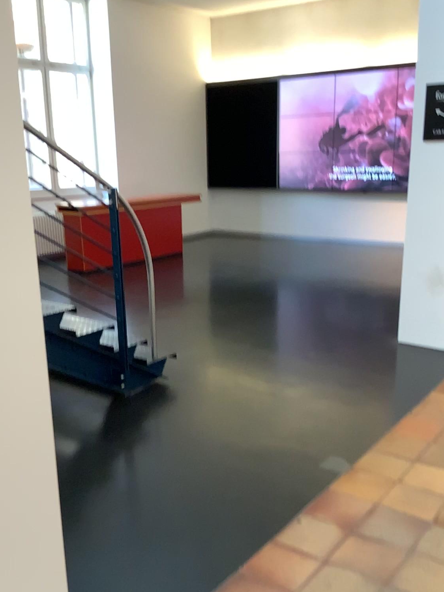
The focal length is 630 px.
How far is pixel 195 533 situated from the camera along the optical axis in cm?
262

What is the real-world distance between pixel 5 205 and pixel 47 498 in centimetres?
74

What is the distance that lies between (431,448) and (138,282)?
2079 mm

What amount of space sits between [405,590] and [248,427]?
1499 millimetres

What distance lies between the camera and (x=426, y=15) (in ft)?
14.9

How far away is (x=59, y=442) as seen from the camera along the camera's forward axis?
3.40 metres

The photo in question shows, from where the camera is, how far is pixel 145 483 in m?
3.00

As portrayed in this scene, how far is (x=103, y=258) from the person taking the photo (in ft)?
12.0

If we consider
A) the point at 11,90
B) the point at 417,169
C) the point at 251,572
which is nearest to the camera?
the point at 11,90

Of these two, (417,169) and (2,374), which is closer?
(2,374)

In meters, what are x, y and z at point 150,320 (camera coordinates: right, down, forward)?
(-0.49, 0.17, 4.31)

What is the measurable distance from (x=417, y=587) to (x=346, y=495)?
66 cm

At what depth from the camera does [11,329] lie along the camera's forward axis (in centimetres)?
144

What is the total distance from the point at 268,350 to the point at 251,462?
1.79 m

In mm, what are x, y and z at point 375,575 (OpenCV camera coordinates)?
(575, 1046, 2330)

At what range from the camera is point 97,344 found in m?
3.88

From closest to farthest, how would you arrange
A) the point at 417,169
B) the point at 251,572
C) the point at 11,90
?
the point at 11,90, the point at 251,572, the point at 417,169

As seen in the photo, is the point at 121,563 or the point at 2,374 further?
the point at 121,563

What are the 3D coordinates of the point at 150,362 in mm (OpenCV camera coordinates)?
(-471, 439, 4162)

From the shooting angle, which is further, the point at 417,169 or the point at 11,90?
the point at 417,169

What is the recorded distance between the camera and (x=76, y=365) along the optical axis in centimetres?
383

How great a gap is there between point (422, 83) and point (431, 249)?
4.02ft

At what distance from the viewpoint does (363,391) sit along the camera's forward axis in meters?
4.17
